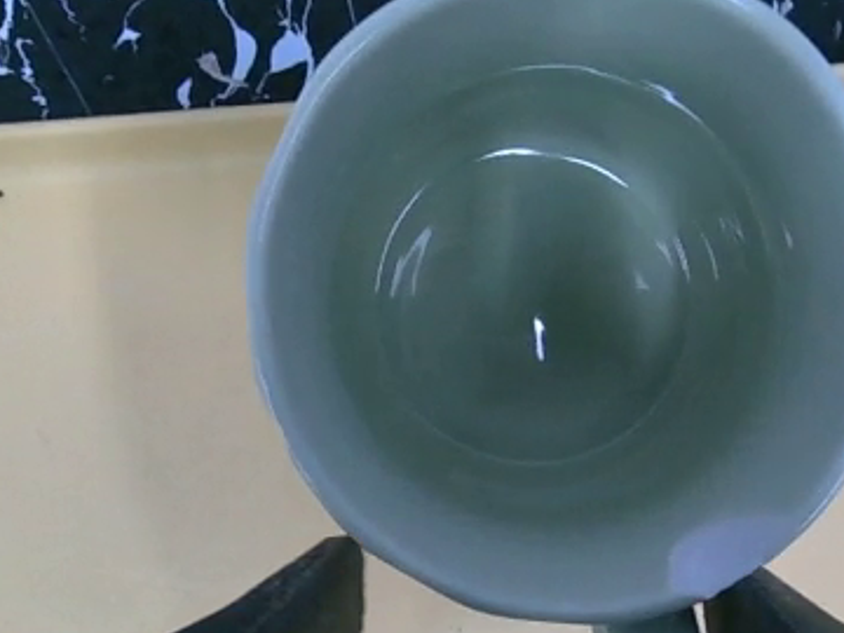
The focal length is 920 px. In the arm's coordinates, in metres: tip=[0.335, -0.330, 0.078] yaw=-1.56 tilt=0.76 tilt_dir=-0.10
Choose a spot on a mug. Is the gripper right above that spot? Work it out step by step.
Mug: at (575, 237)
Where the gripper would land: (537, 570)
Error right in the image ~ 0.012 m
Error up in the image ~ 0.059 m
Image right, in the arm's axes = (cos(yaw), sin(yaw)) = (cos(-1.56), sin(-1.56)) = (0.011, -1.000)
Image up, in the arm's axes = (-sin(yaw), cos(yaw)) = (1.000, 0.011)
Move = error right * image right + error up * image up = 0.012 * (0.011, -1.000) + 0.059 * (1.000, 0.011) = (0.059, -0.011) m
Goal = tip + move = (0.335, -0.330) + (0.059, -0.011) = (0.394, -0.341) m
Length of the move = sqrt(0.059**2 + (-0.011)**2) = 0.060 m
Lined up (within 0.02 m)? 0.060 >= 0.02, so no
